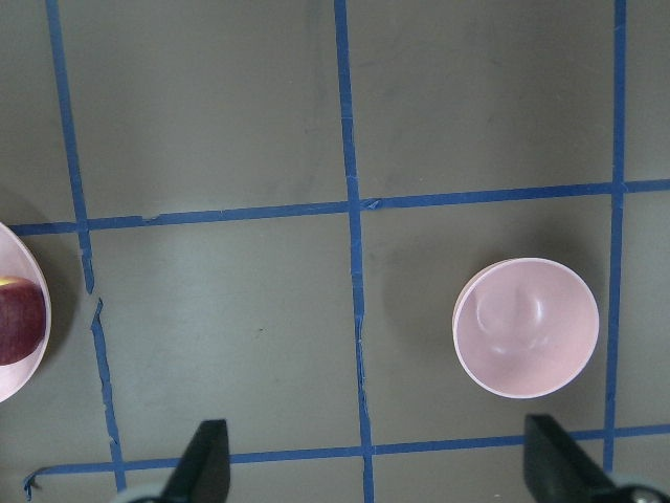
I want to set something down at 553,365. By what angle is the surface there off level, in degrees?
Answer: about 68°
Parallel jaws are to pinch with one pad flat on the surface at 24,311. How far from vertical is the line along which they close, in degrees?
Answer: about 78°
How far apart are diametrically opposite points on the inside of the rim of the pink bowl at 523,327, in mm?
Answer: about 112 mm
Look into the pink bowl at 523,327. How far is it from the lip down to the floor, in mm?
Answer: about 50 mm
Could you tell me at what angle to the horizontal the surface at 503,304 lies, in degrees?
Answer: about 1°
